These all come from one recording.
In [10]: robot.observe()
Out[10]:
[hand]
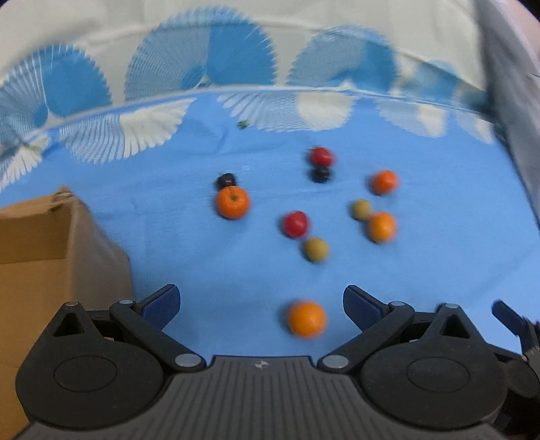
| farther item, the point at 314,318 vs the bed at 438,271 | The bed at 438,271 |
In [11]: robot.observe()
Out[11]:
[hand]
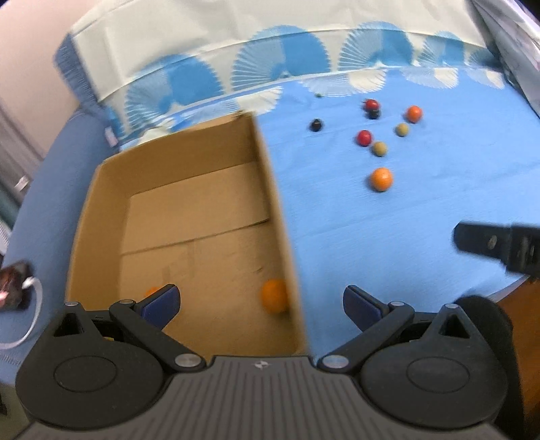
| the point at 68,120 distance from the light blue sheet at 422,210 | 90 cm |
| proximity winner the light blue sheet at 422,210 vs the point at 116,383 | The point at 116,383 |
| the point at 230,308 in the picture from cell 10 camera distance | 25 cm |
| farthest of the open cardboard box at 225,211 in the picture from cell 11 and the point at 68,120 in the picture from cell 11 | The point at 68,120 in the picture from cell 11 |
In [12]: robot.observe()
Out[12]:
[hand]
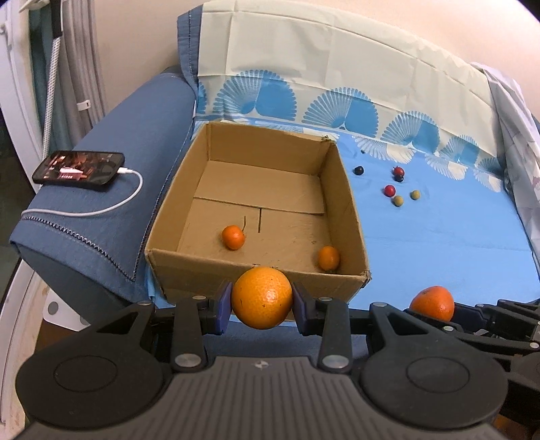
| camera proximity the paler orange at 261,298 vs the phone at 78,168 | The paler orange |
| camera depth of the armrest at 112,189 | 31 cm |
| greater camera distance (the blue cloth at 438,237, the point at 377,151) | The point at 377,151 |
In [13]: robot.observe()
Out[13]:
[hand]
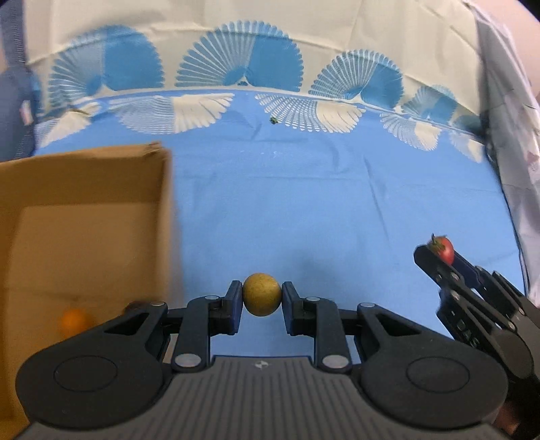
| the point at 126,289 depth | 26 cm |
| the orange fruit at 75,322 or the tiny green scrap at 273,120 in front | The orange fruit |
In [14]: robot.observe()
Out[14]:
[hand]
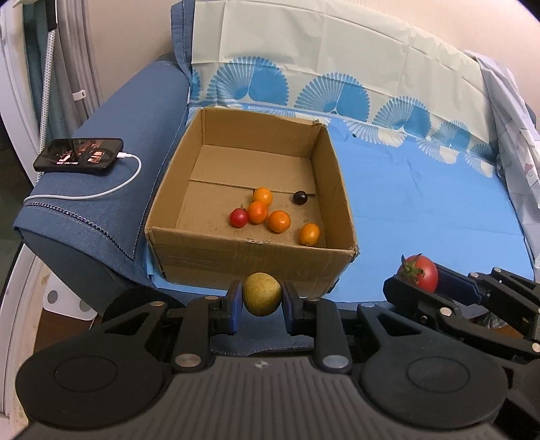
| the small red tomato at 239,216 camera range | 43 cm |
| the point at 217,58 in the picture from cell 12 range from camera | 62 cm |
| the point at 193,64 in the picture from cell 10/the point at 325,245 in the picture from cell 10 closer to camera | The point at 325,245 in the picture from cell 10 |
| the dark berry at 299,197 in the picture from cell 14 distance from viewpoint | 49 cm |
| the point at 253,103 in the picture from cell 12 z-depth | 73 cm |
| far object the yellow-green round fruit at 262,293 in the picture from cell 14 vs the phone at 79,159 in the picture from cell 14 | The phone |
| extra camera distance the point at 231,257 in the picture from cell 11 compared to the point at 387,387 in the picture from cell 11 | 30 cm |
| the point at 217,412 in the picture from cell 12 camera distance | 4 cm |
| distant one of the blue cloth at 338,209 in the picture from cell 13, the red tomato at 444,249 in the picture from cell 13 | The blue cloth |
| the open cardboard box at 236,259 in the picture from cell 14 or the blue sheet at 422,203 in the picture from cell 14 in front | The open cardboard box |
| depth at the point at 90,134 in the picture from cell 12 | 38 cm |
